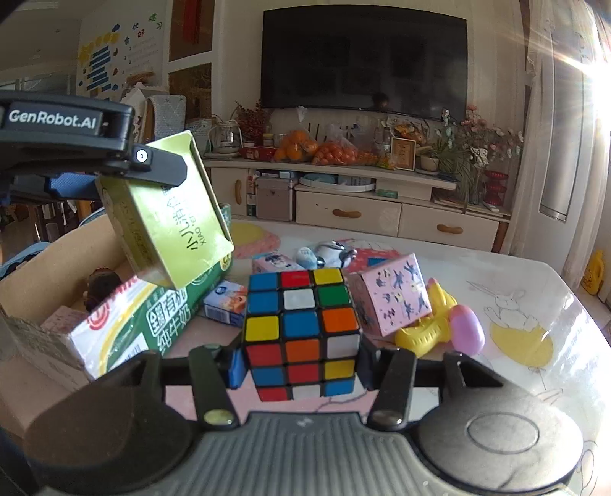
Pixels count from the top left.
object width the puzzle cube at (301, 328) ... 4.4 centimeters
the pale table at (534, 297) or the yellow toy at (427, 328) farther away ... the pale table
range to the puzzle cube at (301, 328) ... 10.3 centimeters
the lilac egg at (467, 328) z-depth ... 25.7 centimeters
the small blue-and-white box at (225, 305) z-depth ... 30.9 centimeters
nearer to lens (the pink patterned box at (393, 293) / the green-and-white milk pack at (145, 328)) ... the green-and-white milk pack
